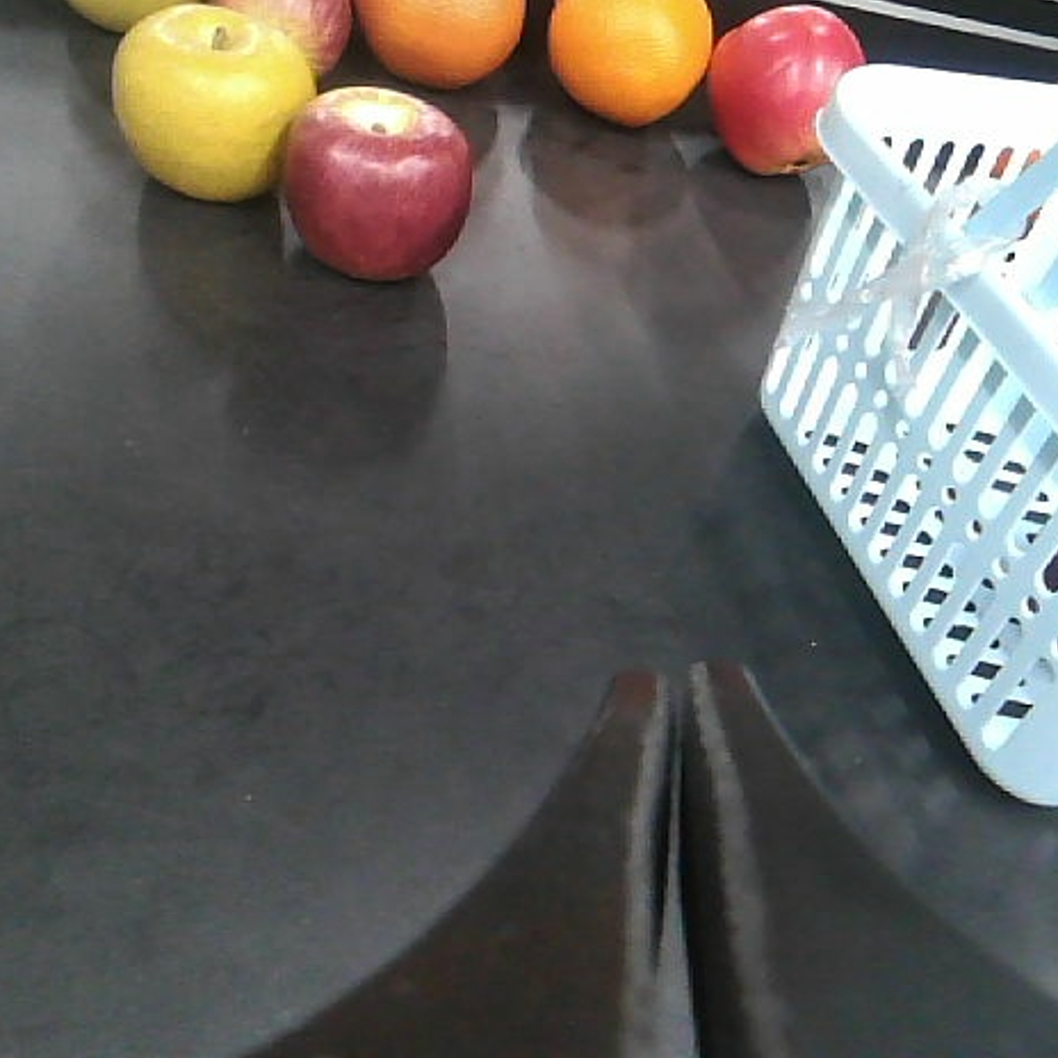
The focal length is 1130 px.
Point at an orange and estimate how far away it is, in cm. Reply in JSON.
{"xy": [441, 21], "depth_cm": 60.8}
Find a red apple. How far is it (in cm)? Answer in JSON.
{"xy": [379, 167], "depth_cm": 46.4}
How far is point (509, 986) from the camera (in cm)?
6.4
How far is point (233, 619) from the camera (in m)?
0.36
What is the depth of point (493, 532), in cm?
42.1
